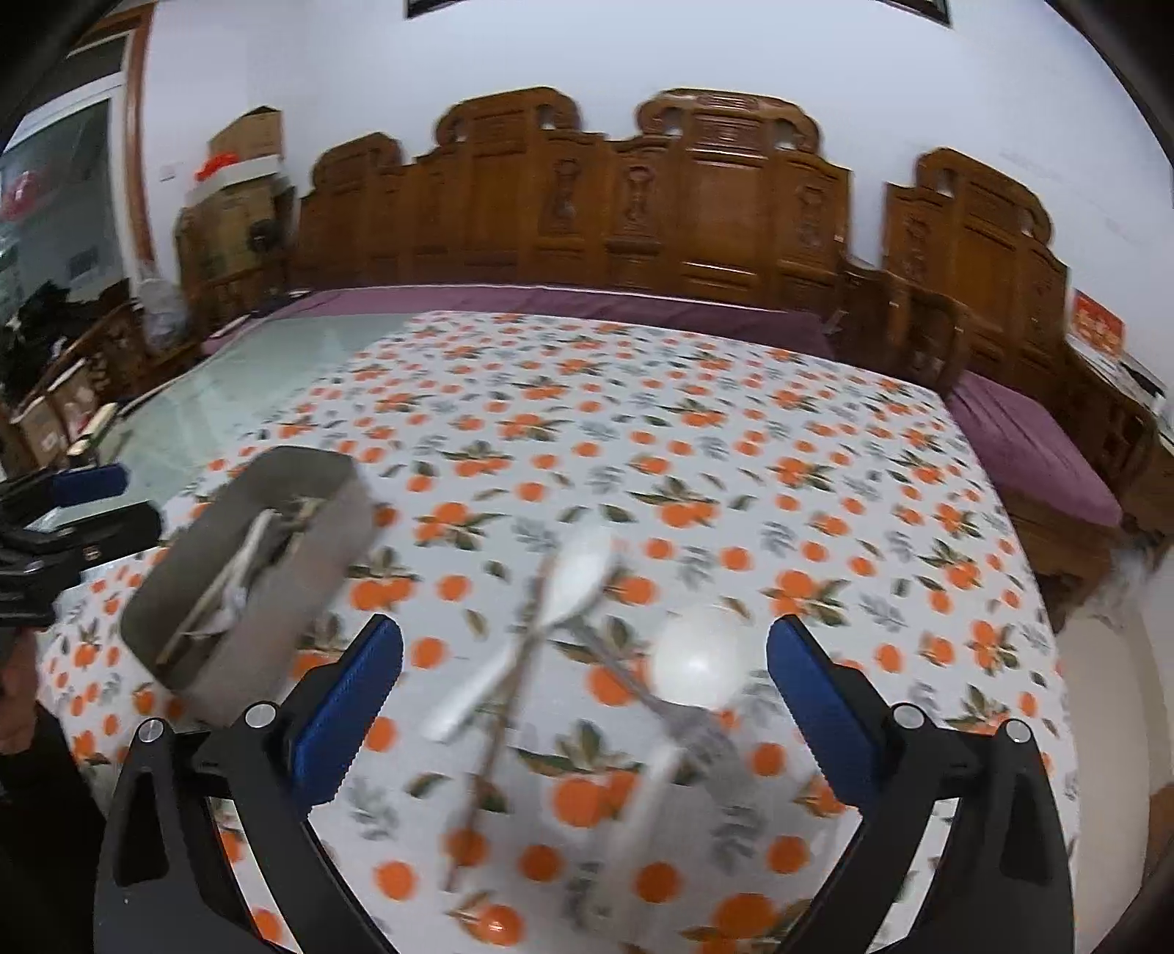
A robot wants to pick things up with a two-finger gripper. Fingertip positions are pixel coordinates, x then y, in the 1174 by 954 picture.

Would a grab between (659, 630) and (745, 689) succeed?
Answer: Yes

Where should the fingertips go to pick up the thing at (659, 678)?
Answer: [[638, 641], [758, 683]]

